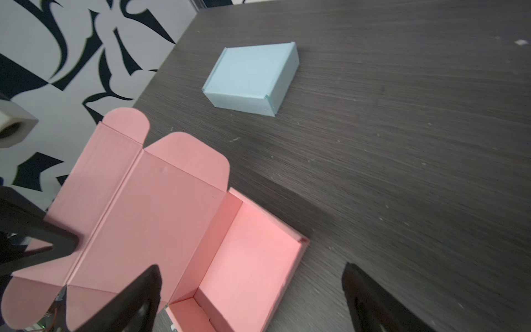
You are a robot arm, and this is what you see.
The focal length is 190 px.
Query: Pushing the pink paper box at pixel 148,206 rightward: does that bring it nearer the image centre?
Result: Yes.
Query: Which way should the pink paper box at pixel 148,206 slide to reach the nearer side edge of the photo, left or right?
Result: Left.
